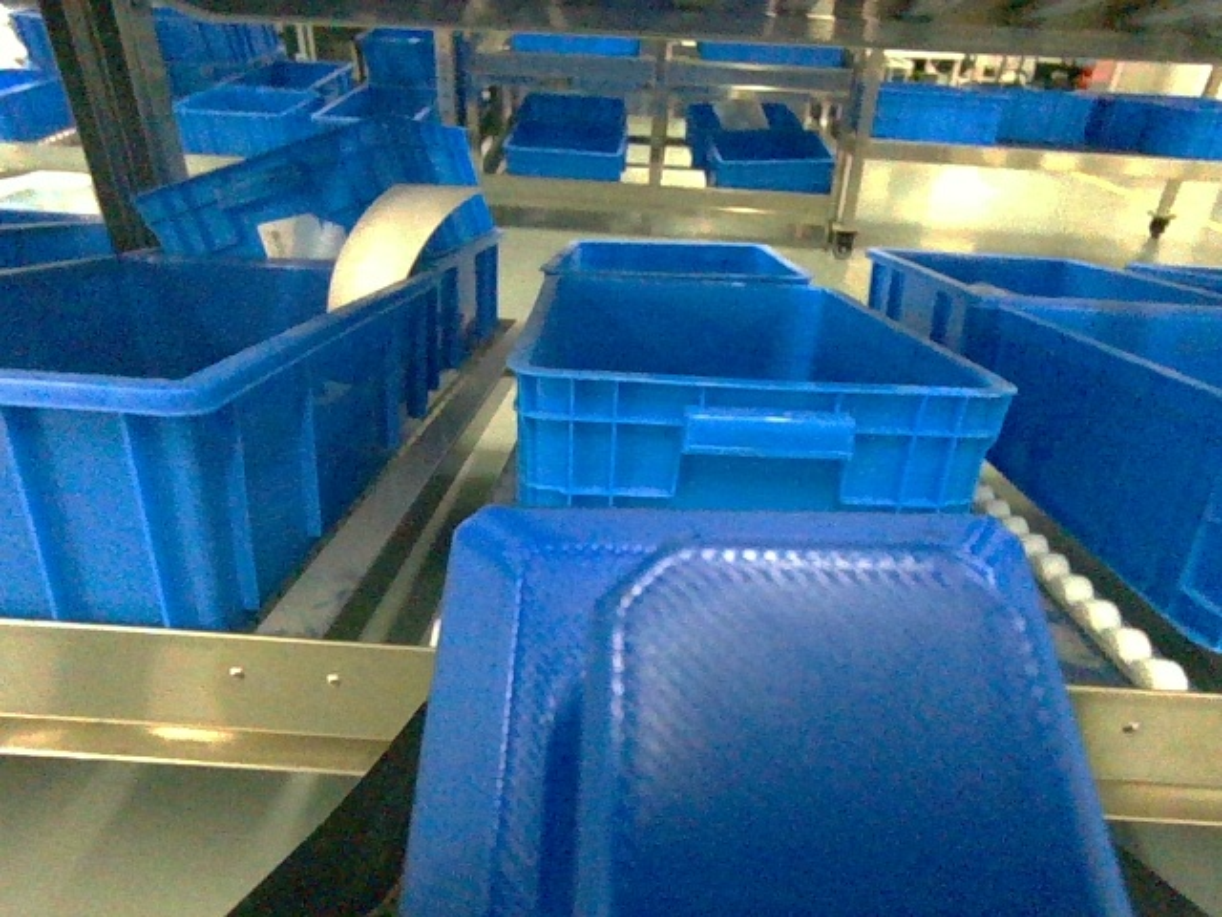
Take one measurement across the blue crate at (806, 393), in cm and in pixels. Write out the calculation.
True size ~ 29.9 cm
Opposite edges: (519, 389), (1008, 396)
Size in pixels = sqrt((1008 - 519)**2 + (396 - 389)**2) = 489 px
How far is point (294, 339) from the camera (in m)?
0.479
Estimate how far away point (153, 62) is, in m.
0.978
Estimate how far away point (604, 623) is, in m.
0.076
